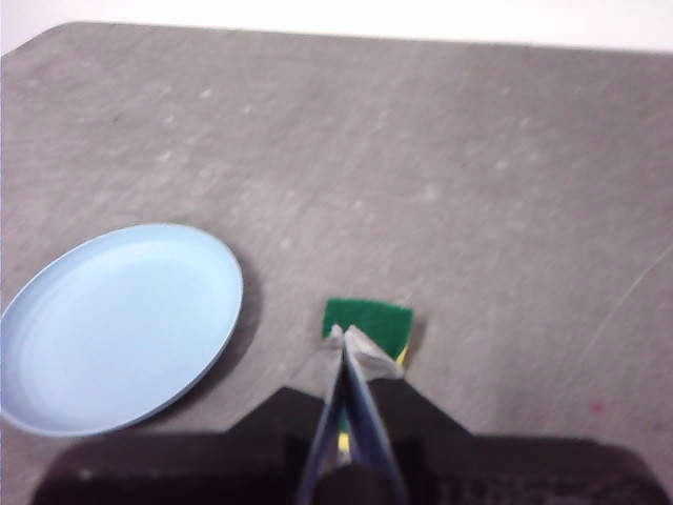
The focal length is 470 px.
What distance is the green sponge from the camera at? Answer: 34.9 centimetres
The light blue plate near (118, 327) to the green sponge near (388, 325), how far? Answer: 23.0 centimetres
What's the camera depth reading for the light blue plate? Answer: 40.2 centimetres
